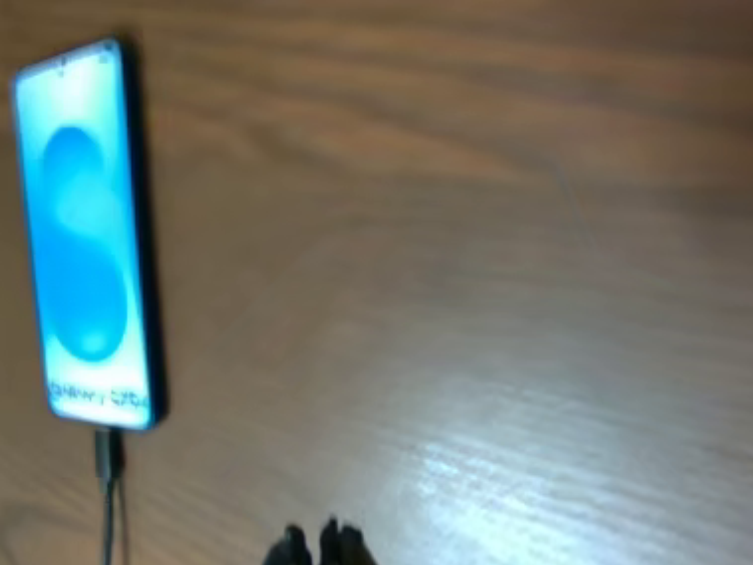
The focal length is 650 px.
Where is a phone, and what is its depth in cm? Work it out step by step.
Position in the image: (78, 122)
Opposite edges: (71, 50), (108, 424)
Size in pixels = √((108 − 71)² + (424 − 50)²) = 376 px
Physical size ≈ 15.9 cm
Depth = focal length × physical size ÷ size in pixels = 650 × 15.9 ÷ 376 = 27.5 cm
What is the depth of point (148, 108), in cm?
25.8
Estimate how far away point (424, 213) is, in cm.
20.2
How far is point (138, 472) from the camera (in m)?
0.298
